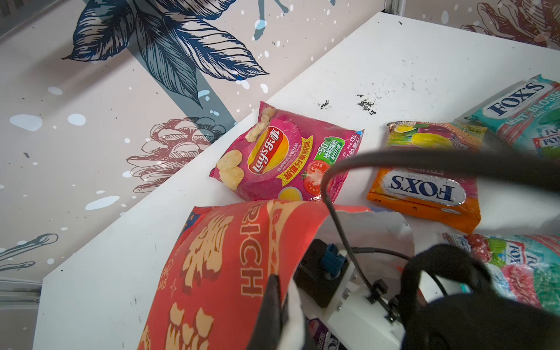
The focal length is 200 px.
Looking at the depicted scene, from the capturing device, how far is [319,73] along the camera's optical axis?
0.523 meters

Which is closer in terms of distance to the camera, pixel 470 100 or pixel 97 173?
pixel 470 100

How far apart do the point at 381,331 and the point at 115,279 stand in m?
0.506

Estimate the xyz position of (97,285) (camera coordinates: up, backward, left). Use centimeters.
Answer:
(-22.7, -41.8, 38.5)

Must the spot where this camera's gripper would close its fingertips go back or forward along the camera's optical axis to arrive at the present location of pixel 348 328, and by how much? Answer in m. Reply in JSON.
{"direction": "forward", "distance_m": 0.038}

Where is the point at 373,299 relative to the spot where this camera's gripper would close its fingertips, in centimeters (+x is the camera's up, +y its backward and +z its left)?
(-3.3, -4.3, -6.6)

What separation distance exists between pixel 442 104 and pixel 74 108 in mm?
677

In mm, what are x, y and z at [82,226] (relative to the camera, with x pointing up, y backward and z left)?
(-127, -477, 477)

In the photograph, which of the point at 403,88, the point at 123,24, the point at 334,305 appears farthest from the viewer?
the point at 403,88

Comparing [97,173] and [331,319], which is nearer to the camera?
[331,319]

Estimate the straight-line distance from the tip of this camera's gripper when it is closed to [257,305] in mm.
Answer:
16

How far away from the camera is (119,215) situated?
0.510 metres

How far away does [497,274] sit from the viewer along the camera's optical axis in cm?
21.6

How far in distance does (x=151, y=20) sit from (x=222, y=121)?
22.9 centimetres

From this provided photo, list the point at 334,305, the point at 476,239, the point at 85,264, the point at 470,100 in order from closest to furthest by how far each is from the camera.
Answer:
the point at 334,305, the point at 476,239, the point at 470,100, the point at 85,264

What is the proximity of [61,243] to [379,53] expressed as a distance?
2.903 feet

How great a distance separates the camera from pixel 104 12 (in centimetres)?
31.2

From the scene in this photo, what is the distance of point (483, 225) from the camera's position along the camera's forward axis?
0.265 meters

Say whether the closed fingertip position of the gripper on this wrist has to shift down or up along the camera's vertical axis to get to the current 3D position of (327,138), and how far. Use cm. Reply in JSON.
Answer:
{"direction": "up", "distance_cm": 10.3}

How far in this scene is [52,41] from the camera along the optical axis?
0.299 meters

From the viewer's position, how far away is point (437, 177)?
28.0cm

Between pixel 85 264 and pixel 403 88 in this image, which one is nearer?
pixel 403 88

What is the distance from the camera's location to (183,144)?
501 millimetres

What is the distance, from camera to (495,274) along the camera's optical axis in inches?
8.55

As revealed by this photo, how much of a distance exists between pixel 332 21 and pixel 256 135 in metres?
0.376

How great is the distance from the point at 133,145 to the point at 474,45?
0.763 metres

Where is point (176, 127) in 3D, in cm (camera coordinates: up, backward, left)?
(9.6, -47.2, 24.4)
